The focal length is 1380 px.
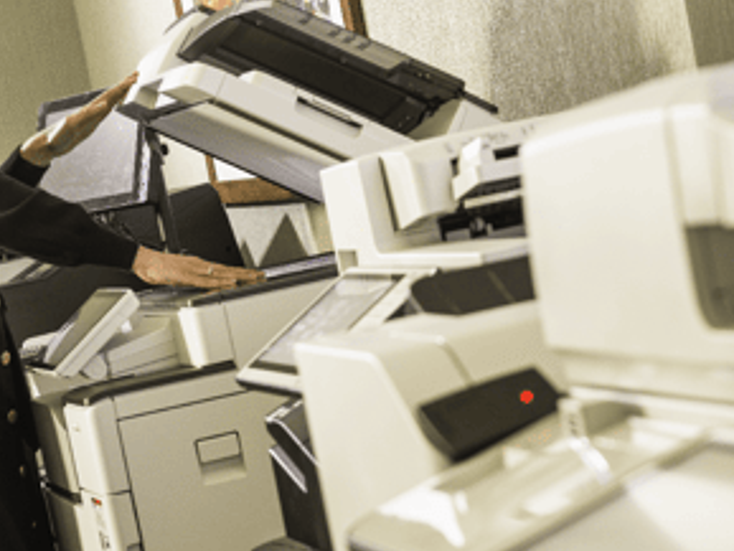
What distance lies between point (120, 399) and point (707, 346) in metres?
1.20

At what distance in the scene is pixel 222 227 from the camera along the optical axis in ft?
9.06

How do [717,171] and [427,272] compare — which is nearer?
[717,171]

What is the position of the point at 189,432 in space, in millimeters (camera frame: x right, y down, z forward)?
(-253, 225, 1973)

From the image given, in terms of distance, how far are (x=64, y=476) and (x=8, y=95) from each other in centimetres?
272

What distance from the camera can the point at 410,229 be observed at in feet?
5.29

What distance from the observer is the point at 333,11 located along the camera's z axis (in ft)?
9.50

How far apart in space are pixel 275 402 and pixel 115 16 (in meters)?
2.66

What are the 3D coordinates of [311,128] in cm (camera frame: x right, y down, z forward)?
(-8, -20, 191)

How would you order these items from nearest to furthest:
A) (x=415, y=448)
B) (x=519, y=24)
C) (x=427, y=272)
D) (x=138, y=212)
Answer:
(x=415, y=448) → (x=427, y=272) → (x=519, y=24) → (x=138, y=212)

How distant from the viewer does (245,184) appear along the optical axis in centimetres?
306

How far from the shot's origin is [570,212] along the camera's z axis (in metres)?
1.02

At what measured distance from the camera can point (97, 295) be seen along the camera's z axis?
7.28ft

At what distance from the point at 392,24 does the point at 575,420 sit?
178cm

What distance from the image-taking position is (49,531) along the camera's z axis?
6.96ft

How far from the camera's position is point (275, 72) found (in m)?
1.96

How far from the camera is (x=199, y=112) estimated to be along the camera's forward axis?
195 cm

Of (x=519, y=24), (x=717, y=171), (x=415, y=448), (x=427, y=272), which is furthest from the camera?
(x=519, y=24)

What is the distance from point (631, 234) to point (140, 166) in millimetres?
1826

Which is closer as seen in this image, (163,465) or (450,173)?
(450,173)

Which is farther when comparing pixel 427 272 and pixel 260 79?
pixel 260 79

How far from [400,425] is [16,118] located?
3.71 meters

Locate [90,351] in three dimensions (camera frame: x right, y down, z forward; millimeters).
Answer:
(-402, 111, 2023)
